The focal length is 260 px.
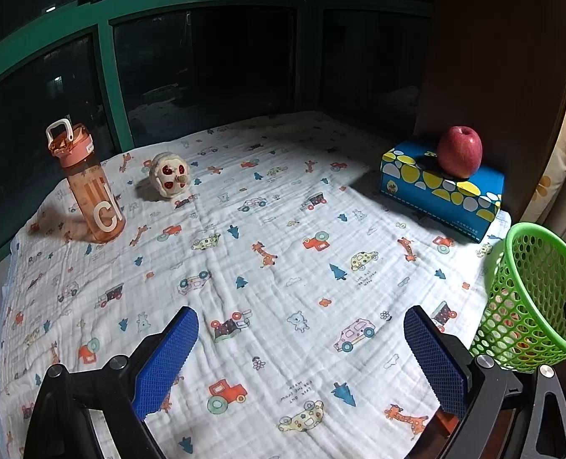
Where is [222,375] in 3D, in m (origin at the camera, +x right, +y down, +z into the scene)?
(-0.067, 0.155, 0.239)

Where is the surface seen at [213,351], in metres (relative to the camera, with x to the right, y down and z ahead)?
(-0.080, 0.137, 0.260)

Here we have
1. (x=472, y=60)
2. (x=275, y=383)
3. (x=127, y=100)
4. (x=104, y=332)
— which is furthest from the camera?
(x=127, y=100)

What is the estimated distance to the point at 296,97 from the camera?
2.717 ft

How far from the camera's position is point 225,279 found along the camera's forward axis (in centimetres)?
33.9

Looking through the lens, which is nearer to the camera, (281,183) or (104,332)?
(104,332)

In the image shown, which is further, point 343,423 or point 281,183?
point 281,183

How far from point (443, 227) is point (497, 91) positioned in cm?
30.2

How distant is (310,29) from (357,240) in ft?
2.46

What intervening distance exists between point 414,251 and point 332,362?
0.698 ft

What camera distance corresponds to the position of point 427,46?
0.37 meters

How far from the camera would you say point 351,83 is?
71.4 centimetres

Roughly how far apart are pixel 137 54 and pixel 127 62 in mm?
30

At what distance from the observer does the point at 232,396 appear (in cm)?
22.1

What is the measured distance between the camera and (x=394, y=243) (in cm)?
37.2

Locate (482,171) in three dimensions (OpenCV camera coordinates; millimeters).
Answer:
(370, -114, 369)

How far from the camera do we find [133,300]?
311 mm

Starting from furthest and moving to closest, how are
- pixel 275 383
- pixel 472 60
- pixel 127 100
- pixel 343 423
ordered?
pixel 127 100
pixel 472 60
pixel 275 383
pixel 343 423

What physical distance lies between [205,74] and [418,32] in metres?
0.58

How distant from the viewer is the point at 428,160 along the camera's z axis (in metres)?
0.40

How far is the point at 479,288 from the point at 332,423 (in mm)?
271

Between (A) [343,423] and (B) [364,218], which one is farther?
(B) [364,218]

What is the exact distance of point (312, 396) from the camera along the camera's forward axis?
0.22 m
